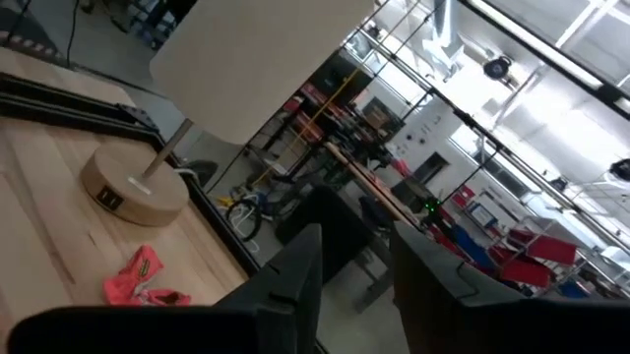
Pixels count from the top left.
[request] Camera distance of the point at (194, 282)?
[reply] around 0.42 metres
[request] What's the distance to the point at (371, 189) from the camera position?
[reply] around 2.70 metres
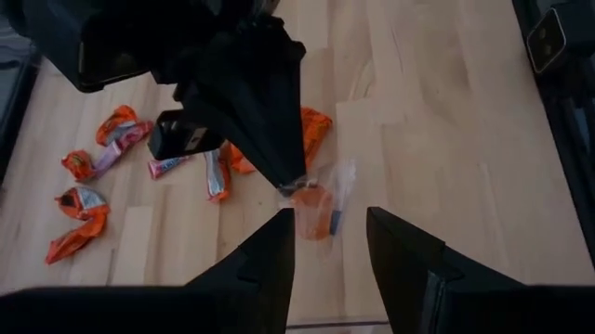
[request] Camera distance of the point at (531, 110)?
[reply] around 0.28 metres
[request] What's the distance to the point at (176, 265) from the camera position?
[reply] around 0.34 metres
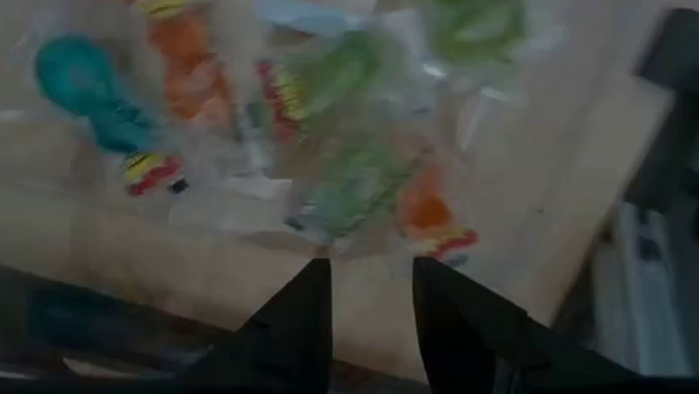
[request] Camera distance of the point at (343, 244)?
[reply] around 0.19 metres
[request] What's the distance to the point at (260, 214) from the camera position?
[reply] around 0.18 metres
